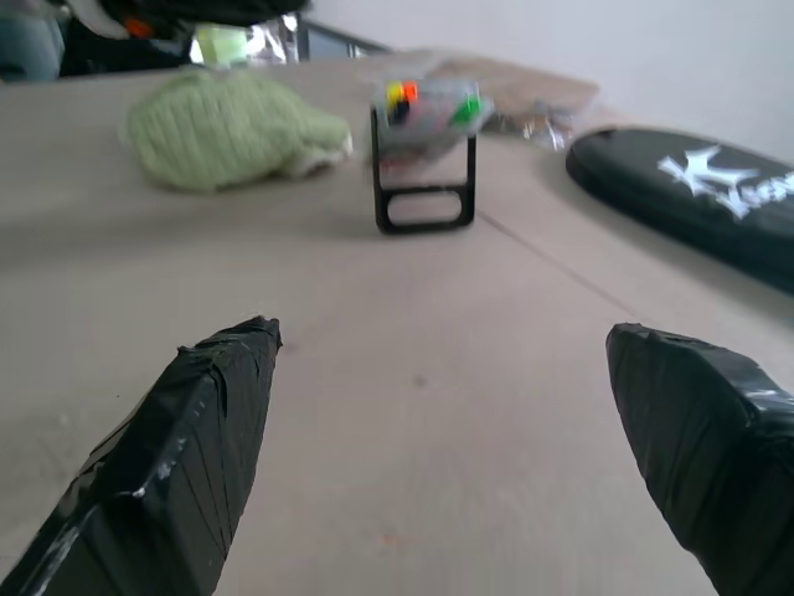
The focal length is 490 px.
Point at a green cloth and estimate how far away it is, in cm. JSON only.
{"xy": [211, 130], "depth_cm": 36.6}
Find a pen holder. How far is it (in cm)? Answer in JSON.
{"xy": [464, 191], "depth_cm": 34.4}
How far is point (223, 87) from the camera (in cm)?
38.1
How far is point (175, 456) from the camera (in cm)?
6.1
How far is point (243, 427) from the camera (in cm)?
8.1
